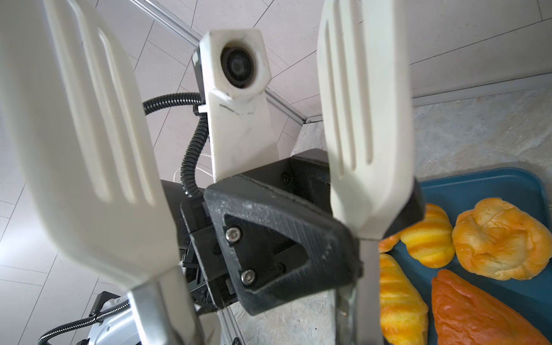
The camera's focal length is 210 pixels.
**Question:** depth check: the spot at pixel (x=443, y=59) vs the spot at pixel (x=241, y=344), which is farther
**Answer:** The spot at pixel (x=241, y=344).

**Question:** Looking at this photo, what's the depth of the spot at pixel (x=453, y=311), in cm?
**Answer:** 25 cm.

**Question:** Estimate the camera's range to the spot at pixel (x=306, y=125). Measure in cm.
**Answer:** 83 cm.

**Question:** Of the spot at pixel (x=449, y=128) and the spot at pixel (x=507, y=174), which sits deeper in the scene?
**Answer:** The spot at pixel (x=449, y=128).

